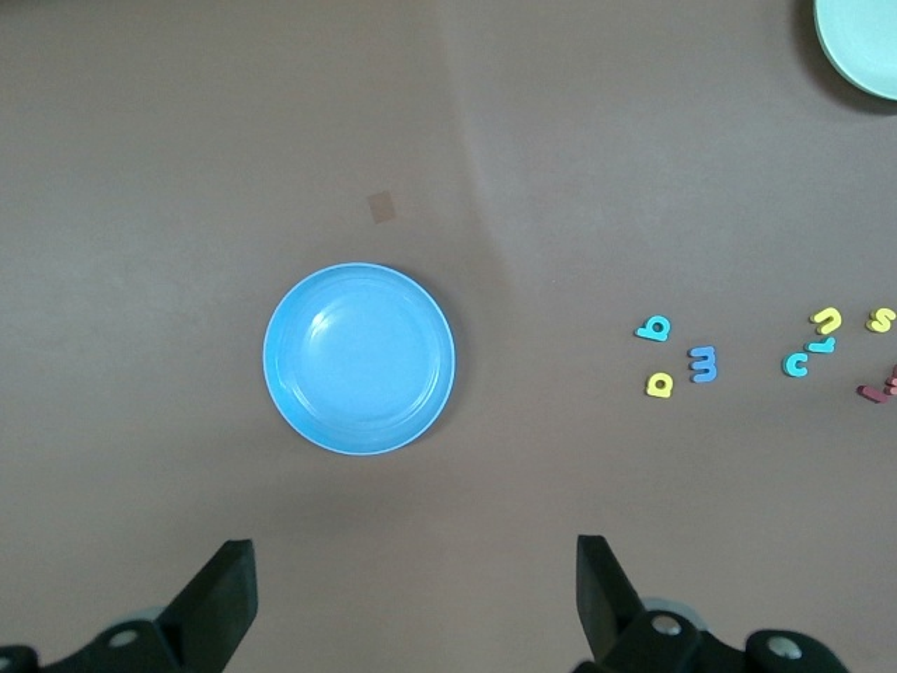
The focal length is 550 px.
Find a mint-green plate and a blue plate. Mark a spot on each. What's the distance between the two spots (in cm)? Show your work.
Mint-green plate: pixel (862, 42), depth ≈ 52.7 cm
Blue plate: pixel (362, 358), depth ≈ 57.4 cm
Offset across the image ≈ 58.3 cm
Depth offset = 57.4 − 52.7 = 4.7 cm
Distance = √(offset across the image² + depth offset²) = √(58.3² + 4.7²) = 58.5 cm
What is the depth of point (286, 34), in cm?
54.9
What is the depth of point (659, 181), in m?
0.550
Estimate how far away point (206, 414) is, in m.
0.591
